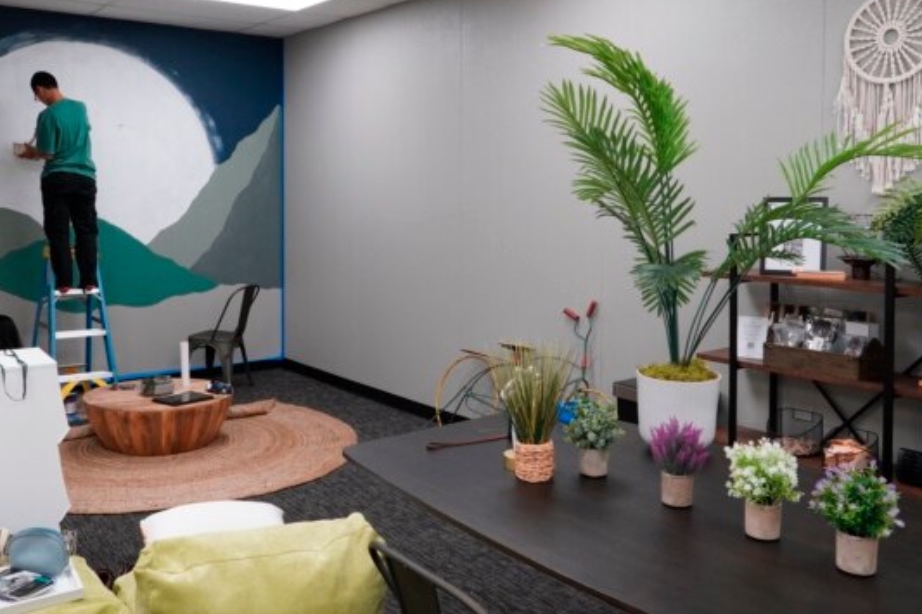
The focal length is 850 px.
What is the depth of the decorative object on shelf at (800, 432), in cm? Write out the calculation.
Edges: (800, 408), (800, 457)
Real size ~ 20.9 cm
Size in the image = 457 - 408 = 49 px
Depth = focal length * real size / size in the image = 850 * 20.9 / 49 = 362.6 cm
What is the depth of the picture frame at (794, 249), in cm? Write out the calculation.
Edges: (788, 196), (788, 274)
Real size ~ 31.8 cm
Size in the image = 274 - 196 = 78 px
Depth = focal length * real size / size in the image = 850 * 31.8 / 78 = 346.5 cm
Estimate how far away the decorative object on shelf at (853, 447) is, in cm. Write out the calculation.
Edges: (822, 451), (878, 445)
Real size ~ 20.8 cm
Size in the image = sqrt((878 - 822)**2 + (451 - 445)**2) = 56 px
Depth = focal length * real size / size in the image = 850 * 20.8 / 56 = 315.7 cm
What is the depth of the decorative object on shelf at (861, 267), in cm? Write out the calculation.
Edges: (842, 261), (877, 261)
Real size ~ 13.2 cm
Size in the image = 877 - 842 = 35 px
Depth = focal length * real size / size in the image = 850 * 13.2 / 35 = 320.6 cm
